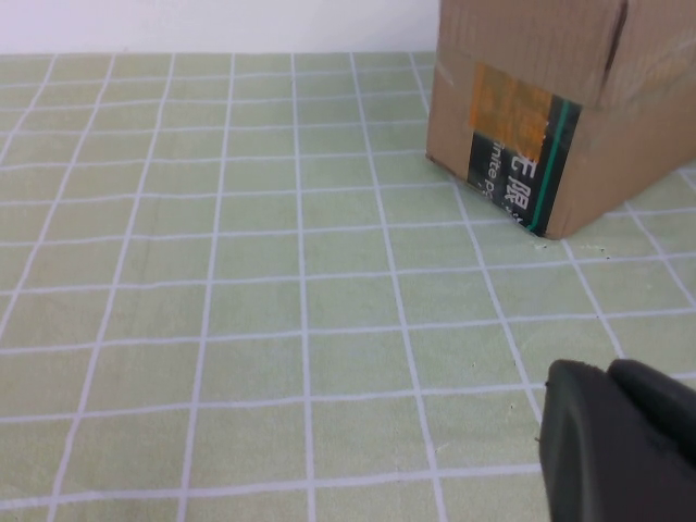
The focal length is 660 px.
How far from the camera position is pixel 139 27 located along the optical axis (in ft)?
1.80

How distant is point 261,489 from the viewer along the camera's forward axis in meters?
0.26

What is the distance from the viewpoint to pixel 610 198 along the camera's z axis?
0.38m

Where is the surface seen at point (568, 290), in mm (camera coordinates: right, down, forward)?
(116, 8, 343)

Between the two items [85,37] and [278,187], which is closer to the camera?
[278,187]

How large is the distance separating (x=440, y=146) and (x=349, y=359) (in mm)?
173

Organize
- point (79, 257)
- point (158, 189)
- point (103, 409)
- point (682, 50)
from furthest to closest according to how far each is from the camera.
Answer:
point (158, 189), point (79, 257), point (682, 50), point (103, 409)

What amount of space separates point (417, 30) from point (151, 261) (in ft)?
1.04

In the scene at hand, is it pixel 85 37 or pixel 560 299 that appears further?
pixel 85 37

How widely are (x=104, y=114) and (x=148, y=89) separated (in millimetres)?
47

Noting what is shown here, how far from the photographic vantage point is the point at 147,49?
0.56m

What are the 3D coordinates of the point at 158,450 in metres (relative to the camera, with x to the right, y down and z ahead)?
(-0.077, 0.072, 0.274)

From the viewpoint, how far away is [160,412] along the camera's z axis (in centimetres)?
28.9

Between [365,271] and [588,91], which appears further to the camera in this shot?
[365,271]

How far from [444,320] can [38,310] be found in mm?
205

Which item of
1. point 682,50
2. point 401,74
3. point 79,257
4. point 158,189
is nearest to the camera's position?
point 682,50

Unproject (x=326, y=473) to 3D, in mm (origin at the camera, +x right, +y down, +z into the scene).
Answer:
(-7, 79, 265)

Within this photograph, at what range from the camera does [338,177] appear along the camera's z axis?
1.401ft

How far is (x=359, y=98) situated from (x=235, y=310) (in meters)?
0.24

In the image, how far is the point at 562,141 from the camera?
13.21 inches

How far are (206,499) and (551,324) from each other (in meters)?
0.18

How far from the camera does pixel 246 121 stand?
48.3cm

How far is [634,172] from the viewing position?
0.38m
